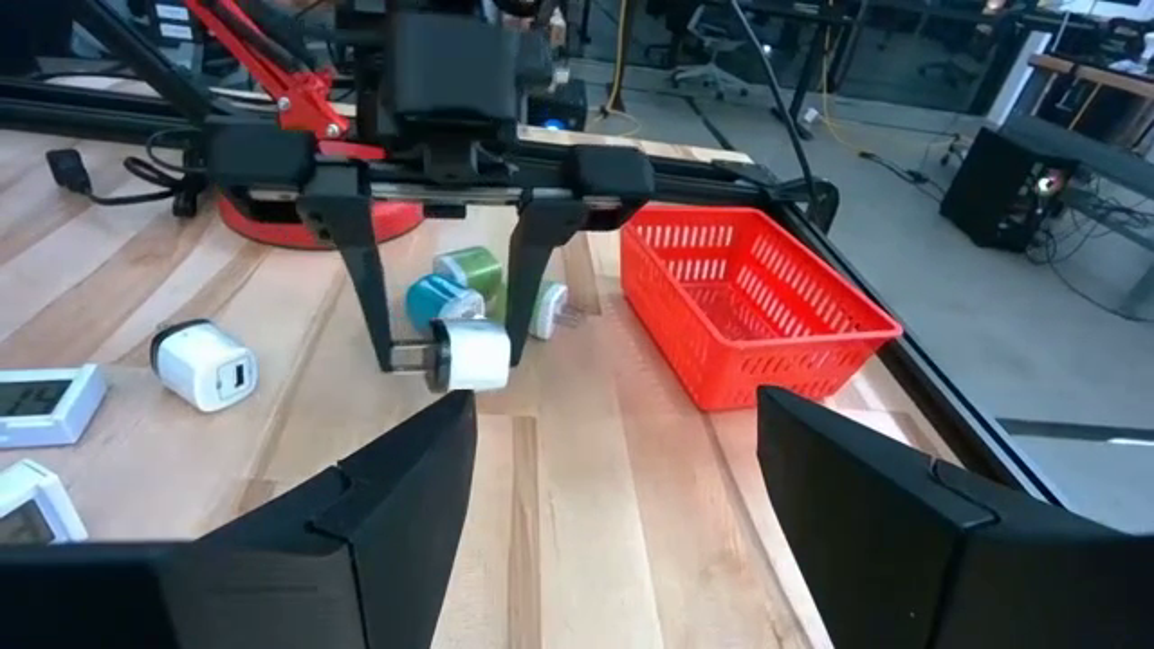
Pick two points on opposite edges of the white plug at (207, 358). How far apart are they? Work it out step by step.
Actual size: about 3.2 cm
Opposite edges: (181, 395), (225, 333)
Size in pixels = sqrt((225 - 181)^2 + (395 - 333)^2) = 76 px
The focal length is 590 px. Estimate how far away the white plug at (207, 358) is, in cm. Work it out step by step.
Depth = focal length * actual size / size in pixels = 590 * 3.2 / 76 = 24.8 cm
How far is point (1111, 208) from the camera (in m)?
2.759
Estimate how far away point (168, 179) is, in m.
0.394
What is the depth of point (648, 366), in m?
0.343
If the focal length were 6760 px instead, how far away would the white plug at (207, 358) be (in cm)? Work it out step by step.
Depth = focal length * actual size / size in pixels = 6760 * 3.2 / 76 = 284.6 cm
